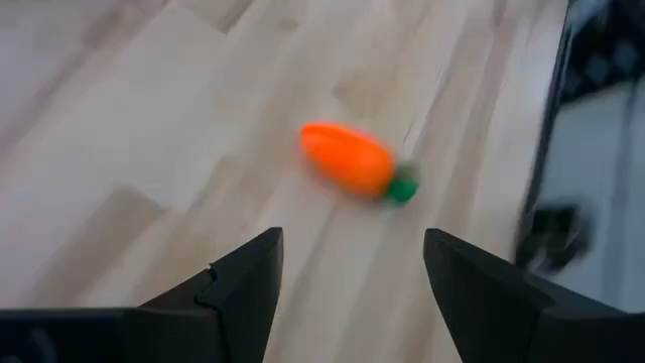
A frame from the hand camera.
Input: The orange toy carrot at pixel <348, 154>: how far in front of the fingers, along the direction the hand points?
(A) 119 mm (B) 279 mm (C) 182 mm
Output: (A) 119 mm
